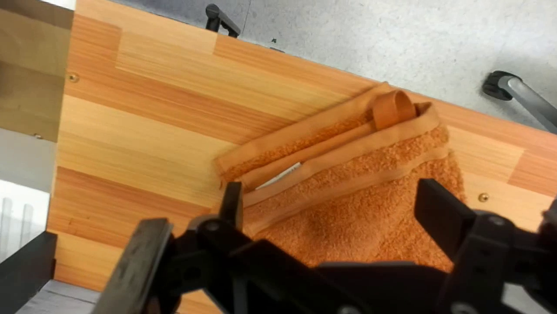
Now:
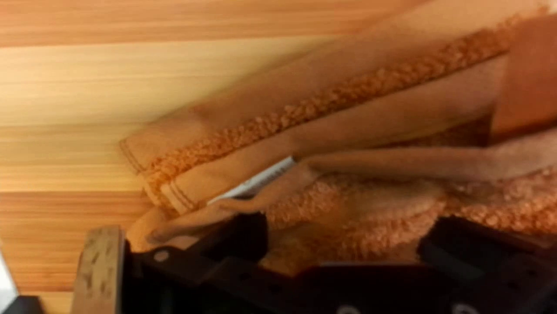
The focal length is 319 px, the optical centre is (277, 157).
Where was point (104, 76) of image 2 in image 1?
[159, 132]
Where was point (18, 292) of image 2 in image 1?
[45, 228]
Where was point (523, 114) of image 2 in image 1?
[329, 203]
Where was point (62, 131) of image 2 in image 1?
[126, 148]
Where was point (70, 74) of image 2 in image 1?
[144, 125]
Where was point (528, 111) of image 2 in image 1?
[331, 202]
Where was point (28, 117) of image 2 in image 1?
[112, 137]
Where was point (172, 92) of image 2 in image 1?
[187, 148]
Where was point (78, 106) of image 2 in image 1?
[140, 140]
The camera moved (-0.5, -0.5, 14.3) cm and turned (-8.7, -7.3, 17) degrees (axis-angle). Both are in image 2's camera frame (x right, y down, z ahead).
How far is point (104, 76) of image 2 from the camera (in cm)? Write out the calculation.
Match in image 1: (159, 132)
Lens distortion: small
Corrected for the turn = (159, 132) rotated by (8.7, 7.3, -17) degrees = (192, 114)
Shift in x = 192 - 104 = 88 px
Pixels from centre = 192 - 277 = -85 px
Depth = (focal length * move right - pixels from centre * move ahead) / shift = (319 * (-0.5) - (-85) * 14.3) / 88 = (-159.5 - (-1215.5)) / 88 = 1056 / 88 = 12.0 cm
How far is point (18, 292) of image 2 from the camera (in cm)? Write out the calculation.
Match in image 1: (45, 228)
Lens distortion: small
Corrected for the turn = (45, 228) rotated by (8.7, 7.3, -17) degrees = (128, 228)
Shift in x = 128 - 18 = 110 px
Pixels from centre = 128 - 277 = -149 px
Depth = (focal length * move right - pixels from centre * move ahead) / shift = (319 * (-0.5) - (-149) * 14.3) / 110 = (-159.5 - (-2130.7)) / 110 = 1971.2 / 110 = 17.9 cm
